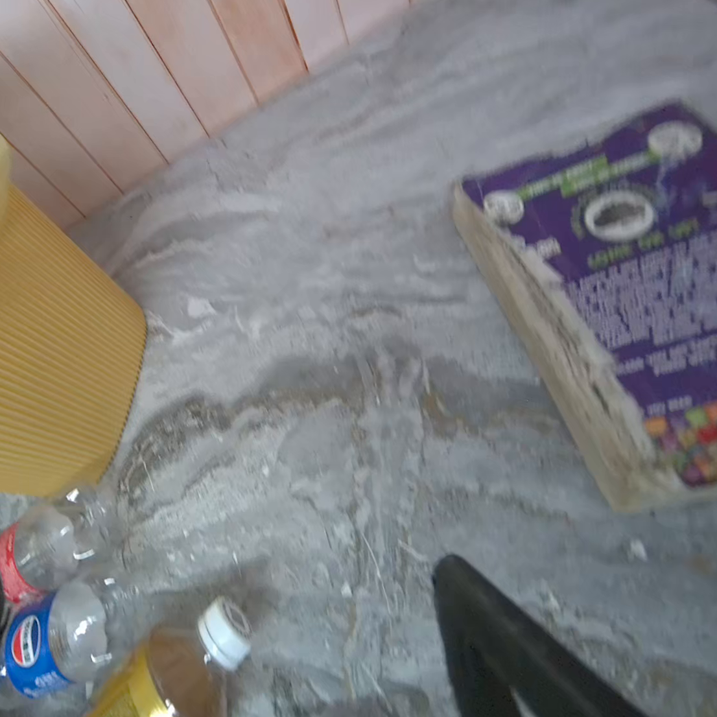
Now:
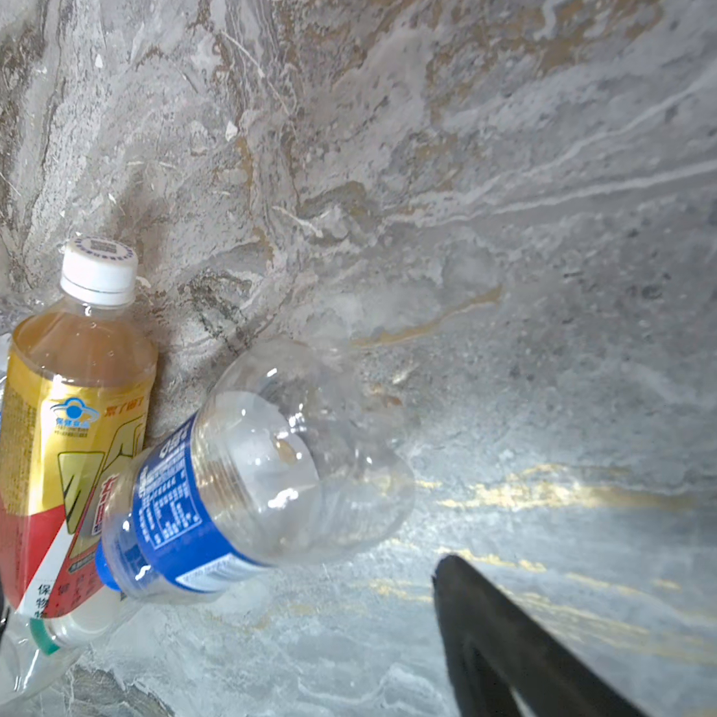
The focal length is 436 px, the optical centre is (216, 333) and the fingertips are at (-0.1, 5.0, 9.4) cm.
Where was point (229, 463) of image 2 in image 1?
out of view
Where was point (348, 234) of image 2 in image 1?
out of view
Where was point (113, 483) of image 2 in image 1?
out of view
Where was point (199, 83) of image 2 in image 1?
[334, 545]
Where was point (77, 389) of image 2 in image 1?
out of view
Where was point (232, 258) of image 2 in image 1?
[317, 676]
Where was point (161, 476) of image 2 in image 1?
out of view
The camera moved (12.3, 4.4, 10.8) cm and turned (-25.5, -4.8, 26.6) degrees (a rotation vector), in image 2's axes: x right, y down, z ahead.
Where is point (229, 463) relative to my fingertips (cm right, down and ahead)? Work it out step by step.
Match in image 1: out of view, so can't triangulate
Depth by eye ≈ 14.0 cm
Right of the camera ≈ 0.4 cm
Down from the camera ≈ 3.9 cm
Offset = (right, down, depth) - fingertips = (0.4, 3.9, 14.0) - (-0.1, 5.0, 9.4) = (0.5, -1.1, 4.6) cm
Between the fingers? no
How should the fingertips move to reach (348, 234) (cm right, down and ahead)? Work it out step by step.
Match in image 1: out of view, so can't triangulate
Depth by eye ≈ 14.8 cm
Right of the camera ≈ 4.5 cm
Down from the camera ≈ -3.1 cm
Offset = (right, down, depth) - fingertips = (4.5, -3.1, 14.8) - (-0.1, 5.0, 9.4) = (4.6, -8.1, 5.4) cm
Between the fingers? no
